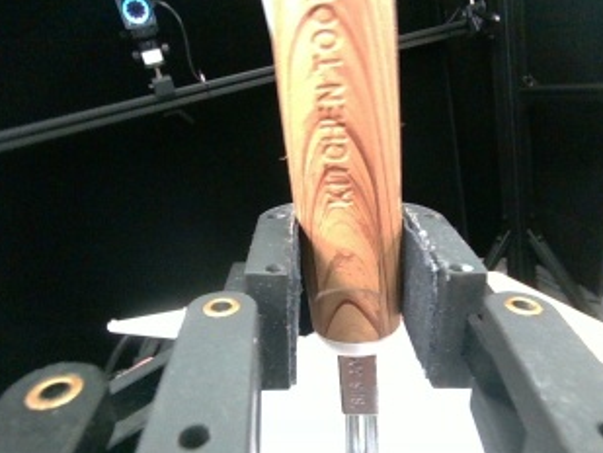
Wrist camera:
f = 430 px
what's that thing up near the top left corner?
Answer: it's a small device with a glowing blue ring, probably a camera on a mount.
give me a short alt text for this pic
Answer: gripper holding a wood-grain kitchen tool
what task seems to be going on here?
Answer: the gripper is holding a kitchen tool by its wood-grain handle.
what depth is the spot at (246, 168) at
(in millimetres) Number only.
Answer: 1136
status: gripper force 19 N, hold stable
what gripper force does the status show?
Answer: the gripper force is 19 N.
